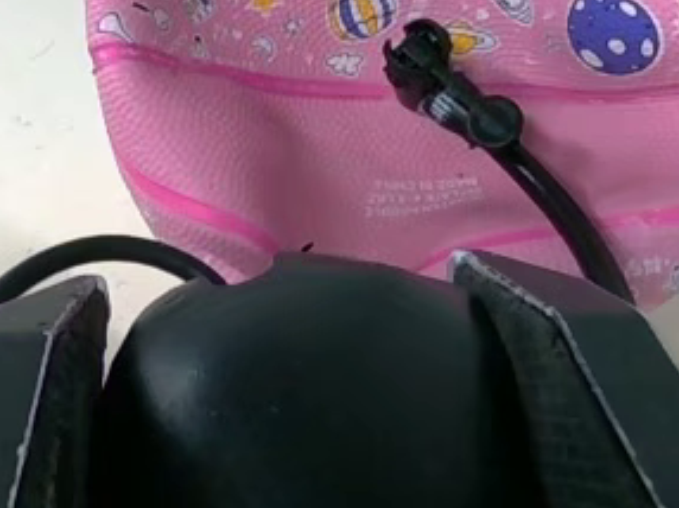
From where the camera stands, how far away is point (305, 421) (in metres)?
0.076

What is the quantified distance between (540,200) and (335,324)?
0.157m

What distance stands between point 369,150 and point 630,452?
20.0 centimetres

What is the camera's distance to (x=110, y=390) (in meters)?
0.085

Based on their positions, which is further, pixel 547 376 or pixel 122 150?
pixel 122 150

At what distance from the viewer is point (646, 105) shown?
23.9 centimetres

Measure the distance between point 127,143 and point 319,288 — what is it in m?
0.171

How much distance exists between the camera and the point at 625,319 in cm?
7.8

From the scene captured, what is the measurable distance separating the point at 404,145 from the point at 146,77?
2.84 inches

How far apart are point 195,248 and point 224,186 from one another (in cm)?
1.8

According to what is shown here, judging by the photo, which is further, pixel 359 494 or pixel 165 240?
pixel 165 240

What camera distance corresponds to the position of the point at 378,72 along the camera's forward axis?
0.262m

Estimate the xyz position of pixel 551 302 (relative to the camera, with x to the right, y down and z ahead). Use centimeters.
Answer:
(1.7, 0.4, 8.1)

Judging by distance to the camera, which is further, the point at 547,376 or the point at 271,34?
the point at 271,34

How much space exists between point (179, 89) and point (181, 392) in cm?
17.8

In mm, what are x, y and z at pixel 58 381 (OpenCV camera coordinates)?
(-22, 10, 72)

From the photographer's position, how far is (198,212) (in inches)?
9.56

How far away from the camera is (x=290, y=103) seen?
0.860ft

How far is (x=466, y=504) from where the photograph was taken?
76mm

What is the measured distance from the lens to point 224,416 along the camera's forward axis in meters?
0.077

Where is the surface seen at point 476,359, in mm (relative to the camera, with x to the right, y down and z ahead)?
(12, 9, 85)
